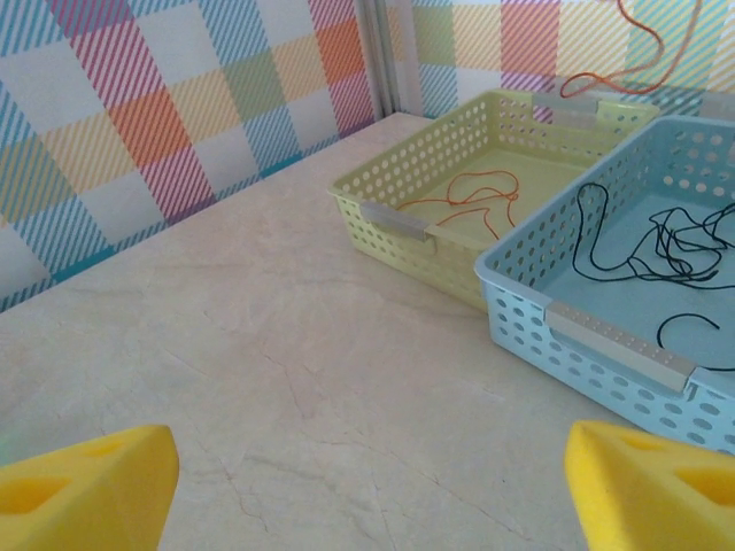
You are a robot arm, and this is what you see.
L/R offset to the green basket at (396, 219) from the tips? Use inches.
Right by 1.1 inches.

I need the approach-axis distance from the fingertips to the green basket at (396, 219). Use inches.
Roughly 12.0 inches.

